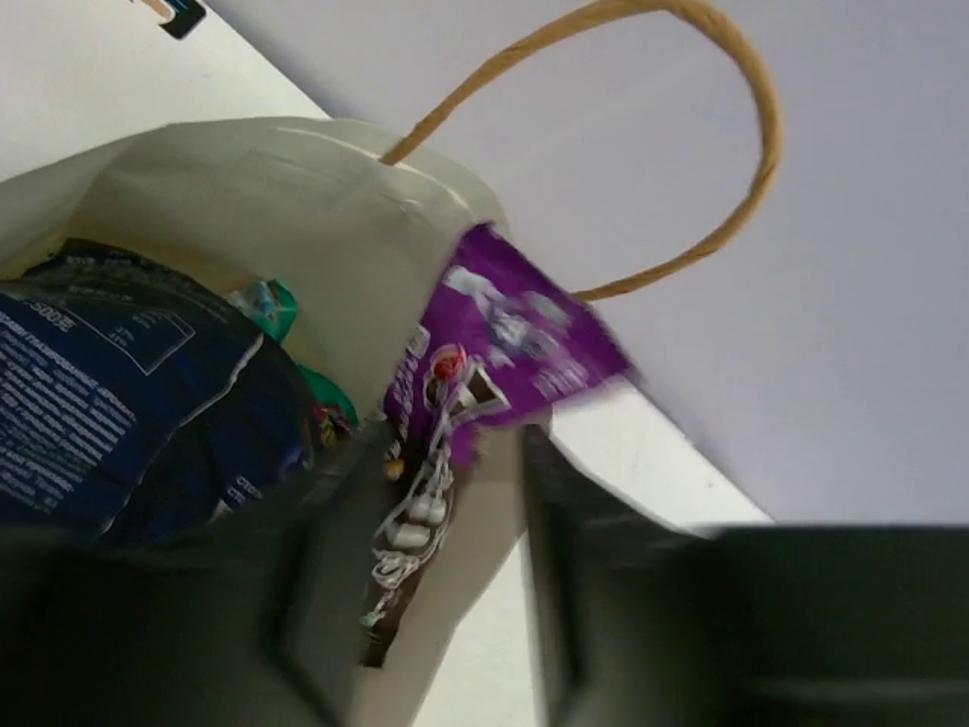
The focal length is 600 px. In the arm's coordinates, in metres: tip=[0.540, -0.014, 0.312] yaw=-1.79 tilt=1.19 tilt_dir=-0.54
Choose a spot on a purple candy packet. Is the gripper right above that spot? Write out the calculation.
Purple candy packet: pixel (495, 379)
Spot straight below the gripper: (188, 463)
Error right in the image ≈ -0.011 m, ignoring height (the point only appears right of the landing spot because of the viewpoint)
Error up in the image ≈ 0.009 m
Image right, in the arm's axes = (cos(yaw), sin(yaw)) = (cos(-1.79), sin(-1.79)) = (-0.217, -0.976)
Image up, in the arm's axes = (-sin(yaw), cos(yaw)) = (0.976, -0.217)
Move = error right × image right + error up × image up = -0.011 × (-0.217, -0.976) + 0.009 × (0.976, -0.217) = (0.011, 0.009) m
Goal = tip + move = (0.540, -0.014) + (0.011, 0.009) = (0.551, -0.005) m
Length of the move = √(0.011² + 0.009²) = 0.014 m
Lined up (within 0.02 m)? 0.014 < 0.02, so yes
